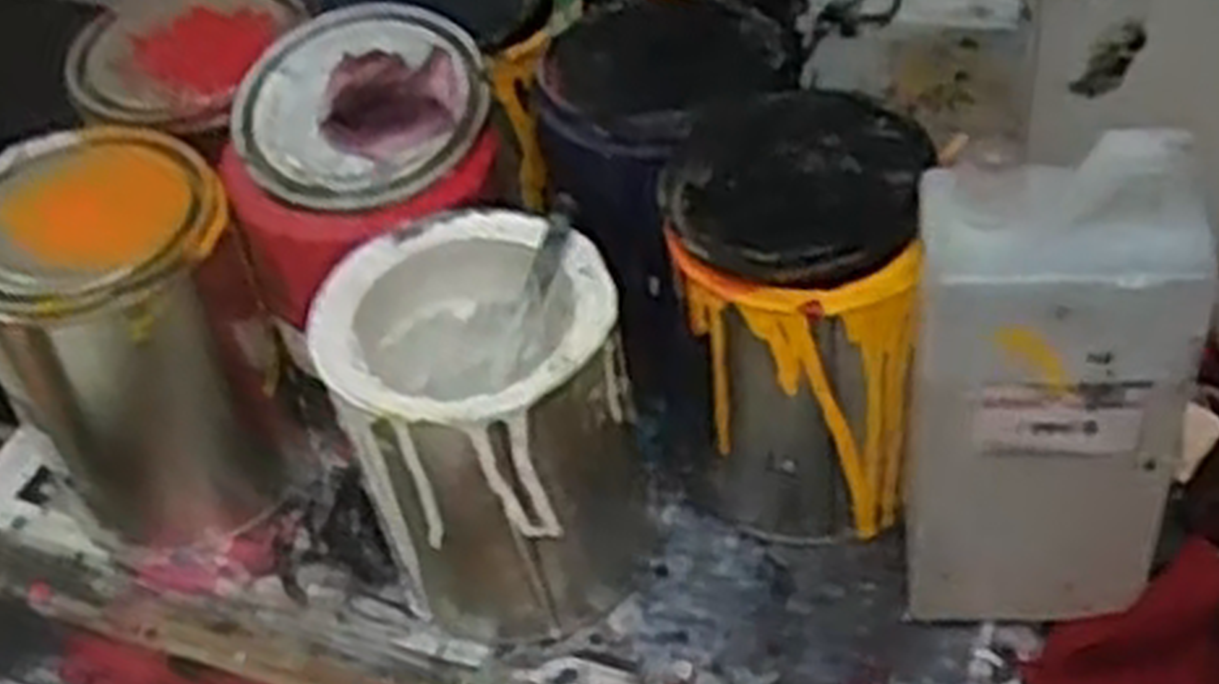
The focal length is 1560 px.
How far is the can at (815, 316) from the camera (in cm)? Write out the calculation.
Edge pixels: (815, 89), (770, 540)
Real span ≈ 18.8 cm
Apparent span = √((815 − 770)² + (540 − 89)²) = 453 px
Depth = focal length × real span / apparent span = 1560 × 18.8 / 453 = 64.7 cm
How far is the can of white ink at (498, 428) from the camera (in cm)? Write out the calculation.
Edge pixels: (482, 209), (484, 644)
Real span ≈ 17.4 cm
Apparent span = √((484 − 482)² + (644 − 209)²) = 435 px
Depth = focal length × real span / apparent span = 1560 × 17.4 / 435 = 62.4 cm
